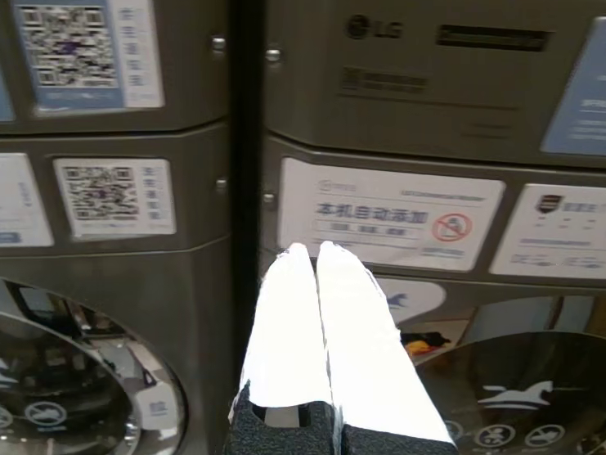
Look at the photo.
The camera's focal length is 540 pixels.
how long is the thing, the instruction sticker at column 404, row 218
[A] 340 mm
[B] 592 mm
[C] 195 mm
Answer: [C]
